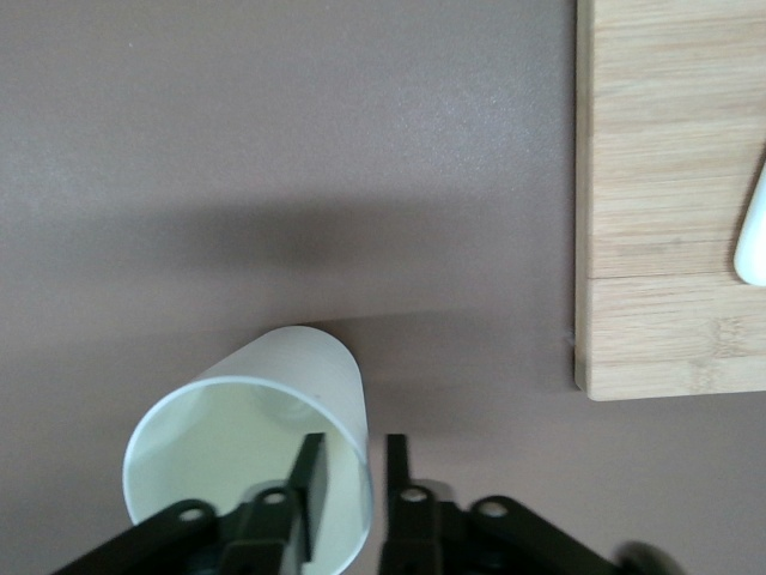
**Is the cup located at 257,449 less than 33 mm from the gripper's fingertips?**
nope

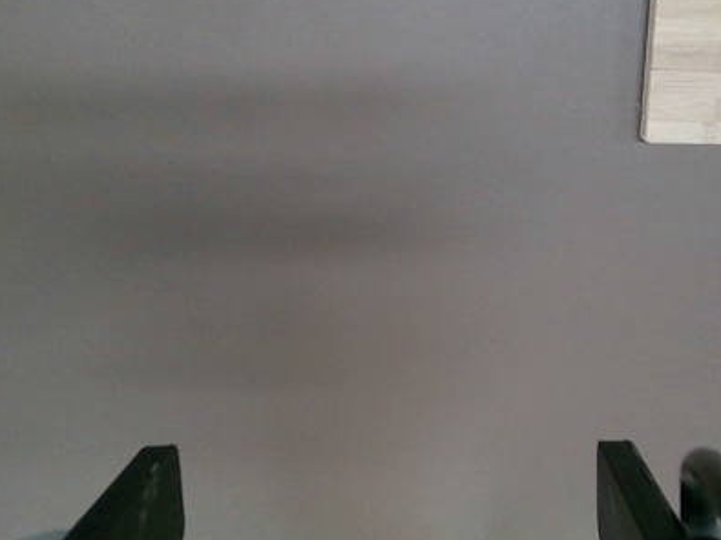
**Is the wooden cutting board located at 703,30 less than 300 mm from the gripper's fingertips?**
nope

